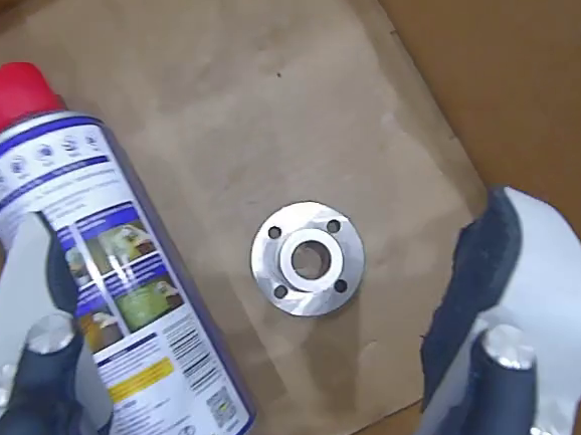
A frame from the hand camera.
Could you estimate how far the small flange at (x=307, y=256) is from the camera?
Roughly 24.6 centimetres

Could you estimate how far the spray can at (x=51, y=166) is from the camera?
Roughly 19.0 centimetres

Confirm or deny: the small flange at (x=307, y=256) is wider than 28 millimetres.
Yes

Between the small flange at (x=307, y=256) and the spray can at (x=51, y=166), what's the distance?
Roughly 12.7 centimetres

